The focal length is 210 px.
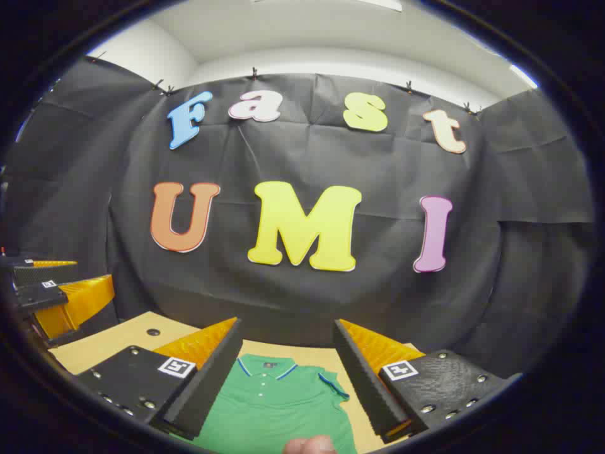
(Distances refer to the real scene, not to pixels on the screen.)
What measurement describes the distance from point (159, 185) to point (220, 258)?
0.428 meters

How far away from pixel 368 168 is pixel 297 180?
266 millimetres

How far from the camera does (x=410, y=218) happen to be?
637 millimetres

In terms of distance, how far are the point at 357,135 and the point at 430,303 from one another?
0.791 m

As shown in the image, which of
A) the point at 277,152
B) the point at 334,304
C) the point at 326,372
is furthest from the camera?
the point at 277,152

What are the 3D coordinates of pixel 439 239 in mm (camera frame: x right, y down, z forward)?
(501, 49, 613)

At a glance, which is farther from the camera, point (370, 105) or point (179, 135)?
point (370, 105)

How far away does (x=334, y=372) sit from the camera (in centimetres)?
45.2

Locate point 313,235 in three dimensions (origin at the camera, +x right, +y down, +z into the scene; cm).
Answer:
(3.5, 3.1, 64.0)

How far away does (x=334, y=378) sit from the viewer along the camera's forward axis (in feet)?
1.393

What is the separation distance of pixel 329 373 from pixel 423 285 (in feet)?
1.532

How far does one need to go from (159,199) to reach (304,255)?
23.92 inches

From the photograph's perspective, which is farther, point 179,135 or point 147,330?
point 179,135

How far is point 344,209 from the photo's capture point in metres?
0.648

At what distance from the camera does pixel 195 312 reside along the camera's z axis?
0.611 metres

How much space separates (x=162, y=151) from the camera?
660 millimetres

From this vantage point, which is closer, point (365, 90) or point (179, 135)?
point (179, 135)

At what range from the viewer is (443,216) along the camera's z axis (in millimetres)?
622

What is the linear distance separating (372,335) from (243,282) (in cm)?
58.4

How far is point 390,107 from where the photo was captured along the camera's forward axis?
733 millimetres

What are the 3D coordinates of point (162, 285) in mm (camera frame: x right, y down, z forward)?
(-533, 255, 610)

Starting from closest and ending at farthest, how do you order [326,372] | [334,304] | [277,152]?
[326,372], [334,304], [277,152]

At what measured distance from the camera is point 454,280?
0.603m
